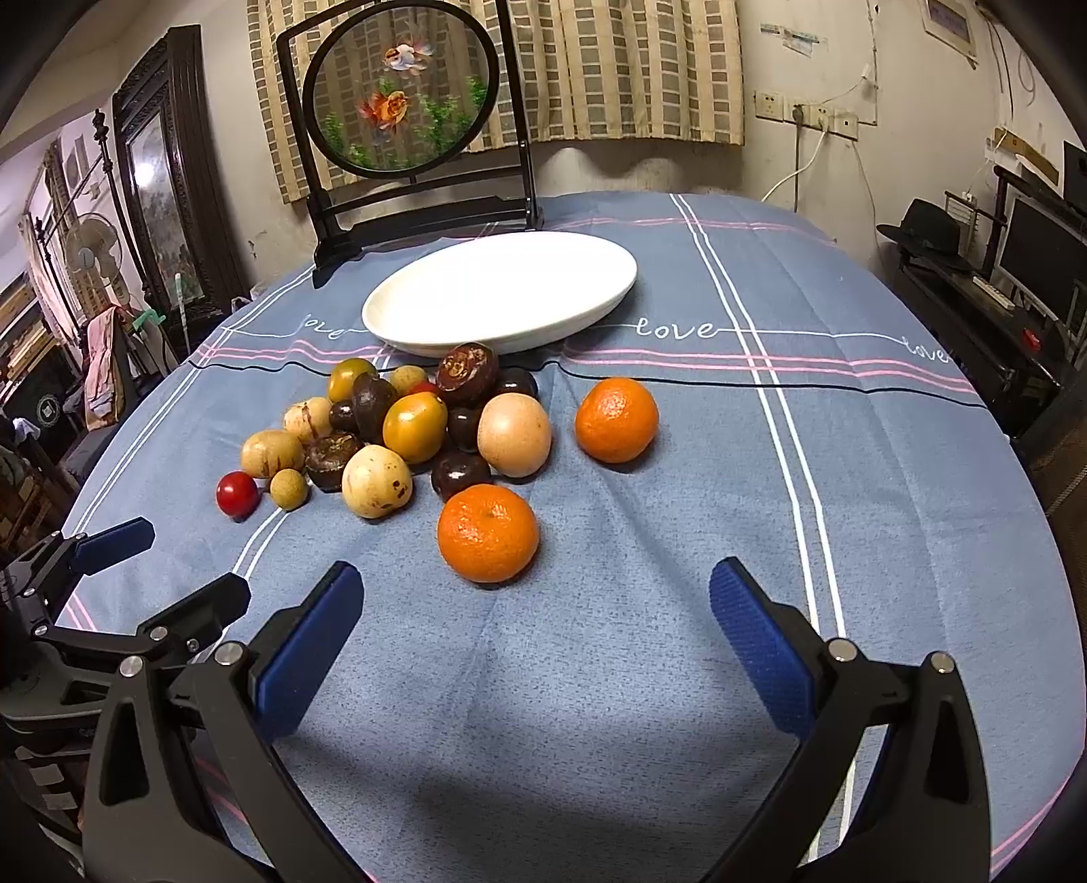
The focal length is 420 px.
### Which one is closer to the lens, the white oval plate or the orange at 488,532, in this image?
The orange, it seems.

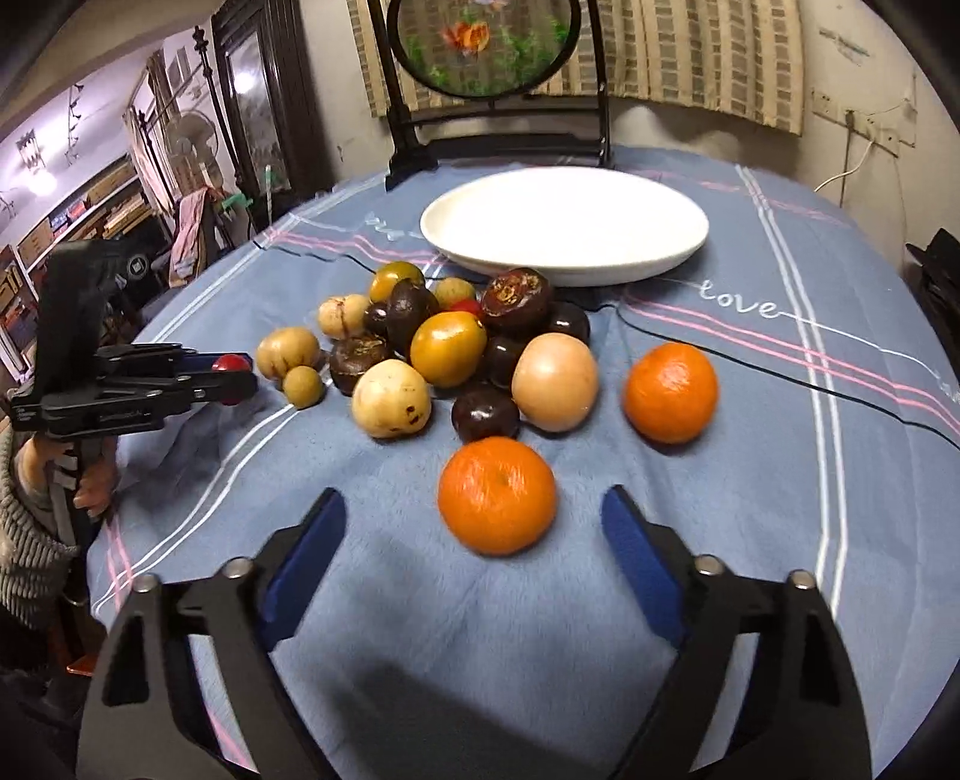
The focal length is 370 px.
### Which one is closer to the lens, the orange at 498,488 or the white oval plate, in this image?
The orange, it seems.

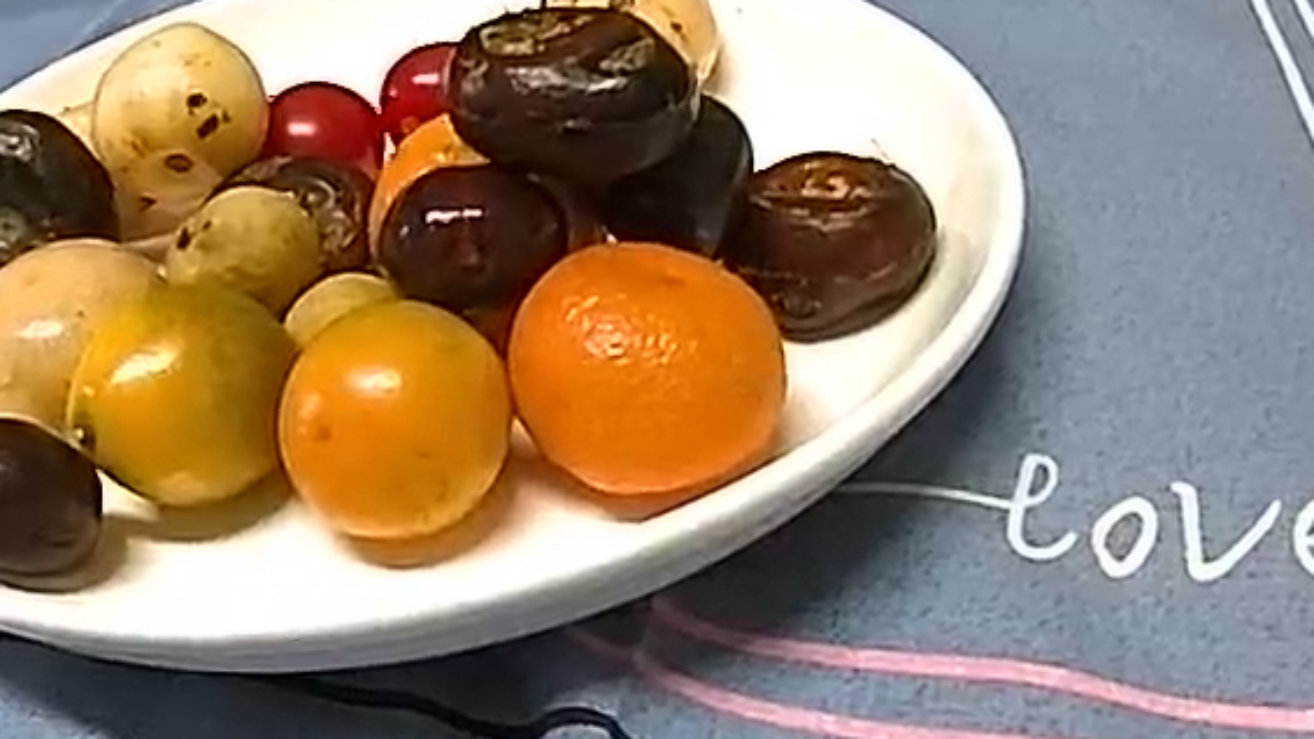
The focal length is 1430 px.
### Which one is closer to the lens, the plate or the dark brown fruit at 829,240, in this image?
The dark brown fruit, it seems.

